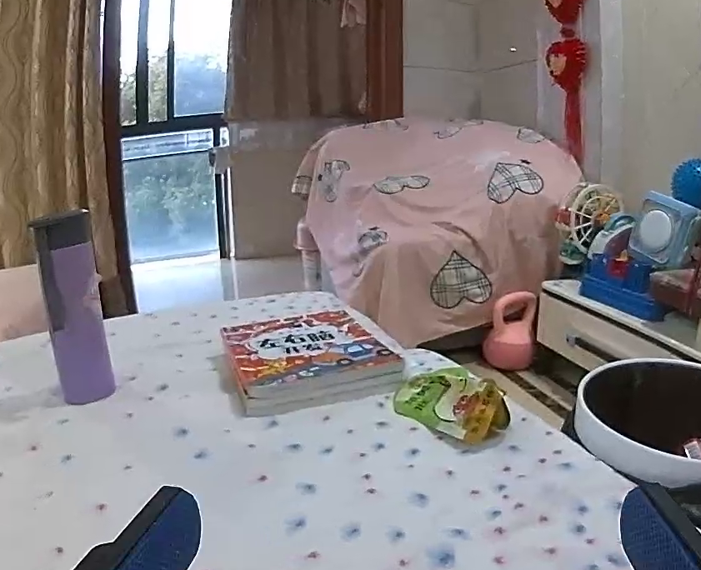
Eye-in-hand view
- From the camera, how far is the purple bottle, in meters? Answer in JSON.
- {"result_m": 0.4}
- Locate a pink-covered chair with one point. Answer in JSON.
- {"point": [439, 220]}
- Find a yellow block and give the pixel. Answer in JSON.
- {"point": null}
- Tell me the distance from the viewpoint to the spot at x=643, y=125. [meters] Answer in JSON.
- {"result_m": 1.5}
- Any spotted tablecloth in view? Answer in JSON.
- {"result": true}
